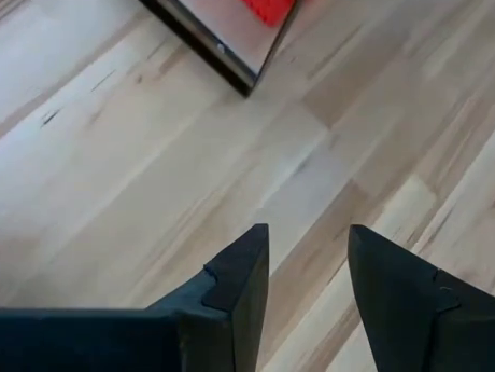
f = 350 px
[INFO] the red basket seen at (274,9) sideways correction (mm; use signs: + is right): -17
[INFO] end effector to the red basket seen at (274,9) axial (mm): 171
